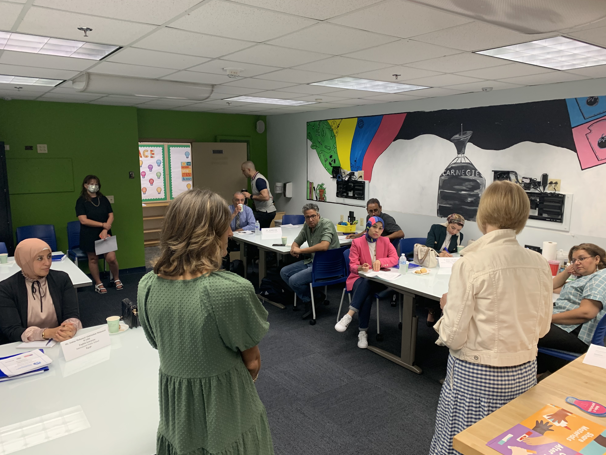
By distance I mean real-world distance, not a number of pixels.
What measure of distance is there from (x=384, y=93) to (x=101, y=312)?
175 inches

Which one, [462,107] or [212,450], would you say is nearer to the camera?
[212,450]

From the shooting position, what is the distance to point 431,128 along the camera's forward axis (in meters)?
5.78

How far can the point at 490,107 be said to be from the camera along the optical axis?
5.12 meters

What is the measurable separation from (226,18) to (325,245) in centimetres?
286

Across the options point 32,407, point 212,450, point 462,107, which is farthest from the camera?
point 462,107

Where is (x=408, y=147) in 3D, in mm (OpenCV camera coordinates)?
(1523, -1152, 6133)

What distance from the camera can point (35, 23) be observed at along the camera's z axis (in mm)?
2507

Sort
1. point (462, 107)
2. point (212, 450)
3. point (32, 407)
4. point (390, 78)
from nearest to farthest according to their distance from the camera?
point (212, 450) < point (32, 407) < point (390, 78) < point (462, 107)

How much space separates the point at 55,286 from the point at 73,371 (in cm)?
91

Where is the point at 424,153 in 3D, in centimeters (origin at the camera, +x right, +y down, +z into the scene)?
(169, -104, 593)

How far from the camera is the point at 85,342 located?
7.48 feet

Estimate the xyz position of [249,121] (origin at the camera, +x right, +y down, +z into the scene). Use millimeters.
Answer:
(-1082, -2149, 8668)

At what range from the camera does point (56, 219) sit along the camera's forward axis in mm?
6517

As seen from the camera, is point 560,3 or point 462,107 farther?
point 462,107

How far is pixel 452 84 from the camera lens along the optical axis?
181 inches

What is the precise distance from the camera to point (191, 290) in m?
1.33

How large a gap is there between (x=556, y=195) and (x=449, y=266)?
4.94 feet

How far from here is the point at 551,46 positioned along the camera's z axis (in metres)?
3.09

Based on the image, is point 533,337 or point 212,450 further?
point 533,337

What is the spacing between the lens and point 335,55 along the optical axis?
3.30 m

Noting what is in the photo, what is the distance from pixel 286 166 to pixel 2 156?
4.66 metres

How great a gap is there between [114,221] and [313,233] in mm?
3737
